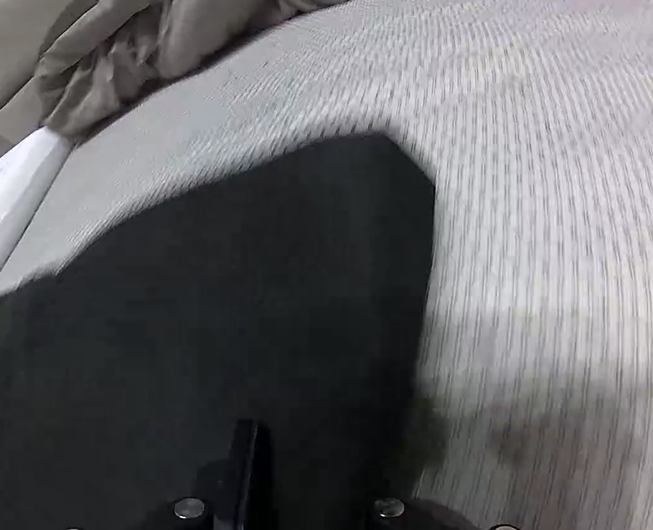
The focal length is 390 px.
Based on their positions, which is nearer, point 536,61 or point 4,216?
point 536,61

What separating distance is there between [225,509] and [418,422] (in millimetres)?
61

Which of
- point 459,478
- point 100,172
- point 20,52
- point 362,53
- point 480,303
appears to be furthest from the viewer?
point 20,52

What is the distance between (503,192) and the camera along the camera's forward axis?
0.473 ft

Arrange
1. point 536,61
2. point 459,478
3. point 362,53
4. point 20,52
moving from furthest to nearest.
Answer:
point 20,52
point 362,53
point 536,61
point 459,478

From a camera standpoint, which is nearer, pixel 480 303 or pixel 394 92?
pixel 480 303

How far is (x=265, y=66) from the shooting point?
0.394 m

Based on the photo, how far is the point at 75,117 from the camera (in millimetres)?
622

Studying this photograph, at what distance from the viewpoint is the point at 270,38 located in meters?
0.469

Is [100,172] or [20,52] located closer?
[100,172]

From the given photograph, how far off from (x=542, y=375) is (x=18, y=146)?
1069mm

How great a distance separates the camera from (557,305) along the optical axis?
108 mm

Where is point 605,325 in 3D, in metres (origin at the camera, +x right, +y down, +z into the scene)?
(0.086, 0.014, 0.096)

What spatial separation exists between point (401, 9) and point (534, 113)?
0.259 meters

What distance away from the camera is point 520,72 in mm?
190

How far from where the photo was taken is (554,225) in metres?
0.125

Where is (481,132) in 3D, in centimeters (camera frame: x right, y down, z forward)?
(7.5, -6.5, 17.1)

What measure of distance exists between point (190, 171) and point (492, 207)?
23.8cm

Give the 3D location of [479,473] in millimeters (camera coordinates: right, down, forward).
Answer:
(43, 54, 88)

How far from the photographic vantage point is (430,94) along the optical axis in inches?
8.29

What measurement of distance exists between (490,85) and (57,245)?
1.534ft

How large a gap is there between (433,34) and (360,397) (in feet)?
0.931

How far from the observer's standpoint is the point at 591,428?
81 mm
